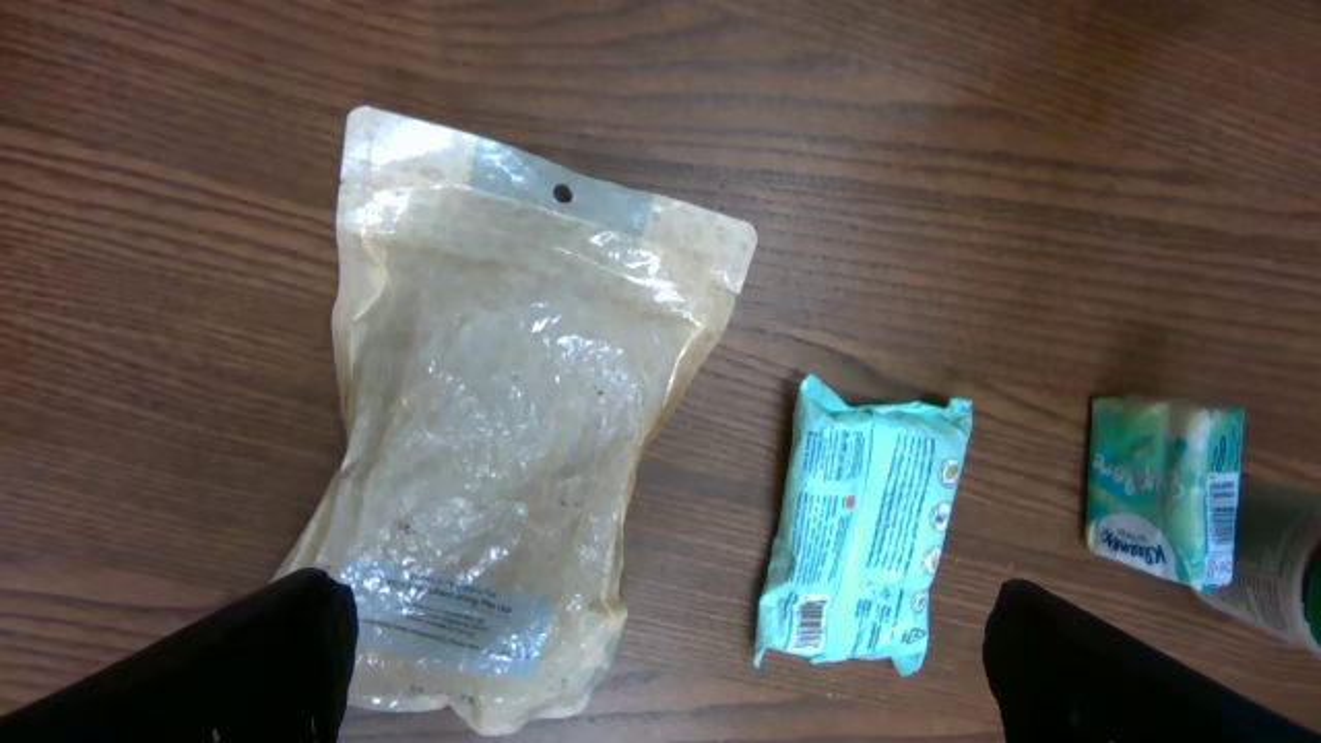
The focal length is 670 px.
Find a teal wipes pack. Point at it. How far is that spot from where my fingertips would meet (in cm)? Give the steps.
Where the fingertips would meet: at (655, 610), depth: about 9.5 cm
Teal wipes pack: at (878, 453), depth: about 27.5 cm
Forward = object depth - fingertip depth = 27.5 - 9.5 = 18.0 cm
Right of the fingertips: about 9.0 cm
Down from the fingertips: about -0.1 cm
Distance = sqrt(forward^2 + right^2 + down^2) = sqrt(18.0^2 + 9.0^2 + (-0.1)^2) = 20.1 cm
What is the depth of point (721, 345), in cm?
29.2
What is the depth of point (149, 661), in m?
0.07
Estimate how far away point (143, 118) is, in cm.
25.5
